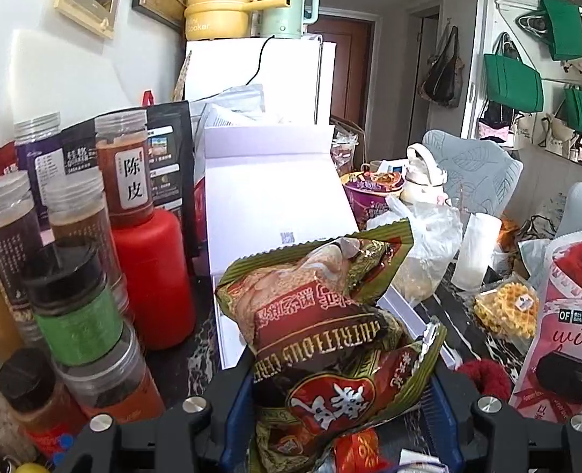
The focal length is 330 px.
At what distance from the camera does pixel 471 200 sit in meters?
0.770

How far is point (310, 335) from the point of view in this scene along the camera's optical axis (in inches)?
3.15

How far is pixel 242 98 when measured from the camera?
653 mm

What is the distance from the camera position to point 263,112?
686 mm

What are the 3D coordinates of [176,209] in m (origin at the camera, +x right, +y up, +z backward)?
(-0.162, 0.038, -0.446)

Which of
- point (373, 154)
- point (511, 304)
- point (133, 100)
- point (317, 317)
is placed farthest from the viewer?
point (373, 154)

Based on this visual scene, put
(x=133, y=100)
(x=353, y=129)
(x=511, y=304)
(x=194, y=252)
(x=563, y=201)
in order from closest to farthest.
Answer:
(x=511, y=304) → (x=194, y=252) → (x=133, y=100) → (x=353, y=129) → (x=563, y=201)

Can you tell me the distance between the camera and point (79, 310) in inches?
7.56

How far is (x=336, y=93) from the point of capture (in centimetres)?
378.9

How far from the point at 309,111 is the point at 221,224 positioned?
77.4cm

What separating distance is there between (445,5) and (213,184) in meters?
2.598

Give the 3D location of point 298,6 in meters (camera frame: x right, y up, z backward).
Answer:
(-0.005, 0.805, -0.952)

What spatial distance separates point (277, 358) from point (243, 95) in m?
0.665

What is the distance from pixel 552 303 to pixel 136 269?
349 mm

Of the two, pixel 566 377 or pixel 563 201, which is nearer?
pixel 566 377

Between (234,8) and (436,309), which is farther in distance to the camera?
(234,8)

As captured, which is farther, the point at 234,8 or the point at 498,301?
the point at 234,8

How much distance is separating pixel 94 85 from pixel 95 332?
52.6cm

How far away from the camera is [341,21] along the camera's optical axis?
11.030ft

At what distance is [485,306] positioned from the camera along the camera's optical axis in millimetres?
409

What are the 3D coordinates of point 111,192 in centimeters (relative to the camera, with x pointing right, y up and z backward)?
(-18.7, 4.7, -30.5)

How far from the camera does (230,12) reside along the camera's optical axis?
34.75 inches

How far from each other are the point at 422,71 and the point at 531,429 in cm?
332.5
